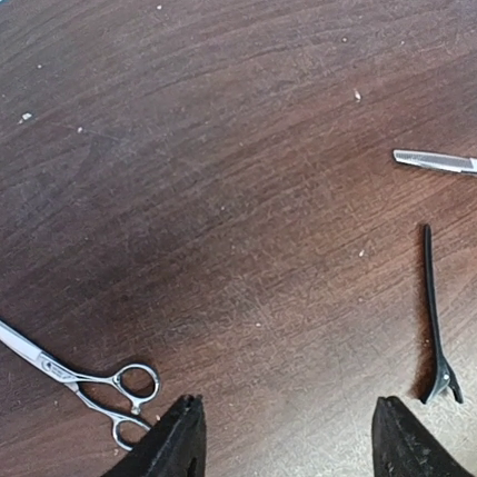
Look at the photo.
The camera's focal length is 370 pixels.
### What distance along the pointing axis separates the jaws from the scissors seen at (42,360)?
~75 mm.

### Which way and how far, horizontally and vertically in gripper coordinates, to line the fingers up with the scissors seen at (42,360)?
Left 156 mm, down 73 mm.

